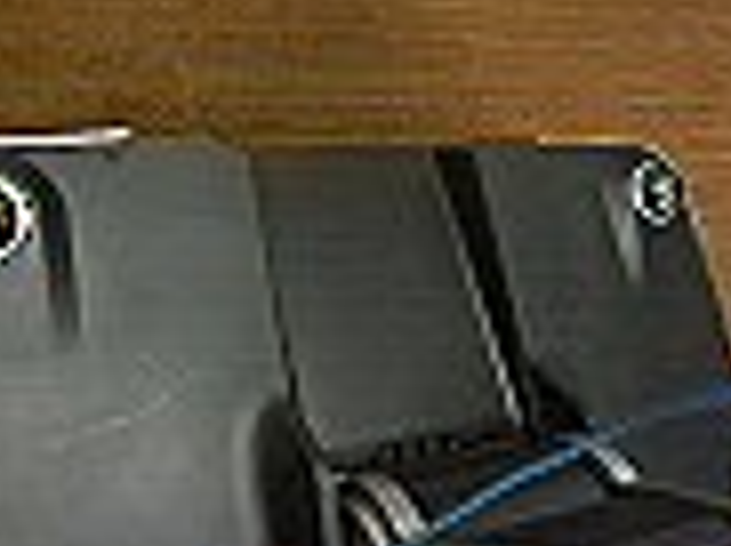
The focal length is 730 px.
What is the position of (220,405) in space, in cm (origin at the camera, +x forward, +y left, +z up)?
(44.7, 8.9, -8.2)

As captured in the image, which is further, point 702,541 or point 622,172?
point 622,172

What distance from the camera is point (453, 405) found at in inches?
21.43

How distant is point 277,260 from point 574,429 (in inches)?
9.95

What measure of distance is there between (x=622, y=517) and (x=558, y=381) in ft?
0.655

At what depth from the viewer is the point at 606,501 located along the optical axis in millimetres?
404

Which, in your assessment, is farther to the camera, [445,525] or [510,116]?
[510,116]

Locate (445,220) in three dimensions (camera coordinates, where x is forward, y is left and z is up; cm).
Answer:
(61.1, -6.7, 4.4)

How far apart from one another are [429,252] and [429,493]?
9.34 inches

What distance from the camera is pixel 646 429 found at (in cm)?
57.3

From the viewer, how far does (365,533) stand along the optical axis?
39.5cm

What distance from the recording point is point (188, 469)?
0.430m

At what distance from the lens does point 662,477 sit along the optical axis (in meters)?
0.578

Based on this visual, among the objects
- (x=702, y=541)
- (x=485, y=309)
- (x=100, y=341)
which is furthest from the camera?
(x=485, y=309)

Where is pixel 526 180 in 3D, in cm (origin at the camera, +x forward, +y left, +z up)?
(60.6, -13.2, 7.6)

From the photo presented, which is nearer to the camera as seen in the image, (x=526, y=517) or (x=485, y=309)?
(x=526, y=517)

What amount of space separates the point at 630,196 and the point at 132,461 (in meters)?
0.466

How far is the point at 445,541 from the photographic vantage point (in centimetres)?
34.9

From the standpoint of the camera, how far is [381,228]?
582 millimetres

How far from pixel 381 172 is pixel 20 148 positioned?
0.916ft

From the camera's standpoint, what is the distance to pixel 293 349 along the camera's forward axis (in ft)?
1.671

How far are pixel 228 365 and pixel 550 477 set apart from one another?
0.204 m

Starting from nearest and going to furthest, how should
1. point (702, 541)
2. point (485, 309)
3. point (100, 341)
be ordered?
point (702, 541), point (100, 341), point (485, 309)
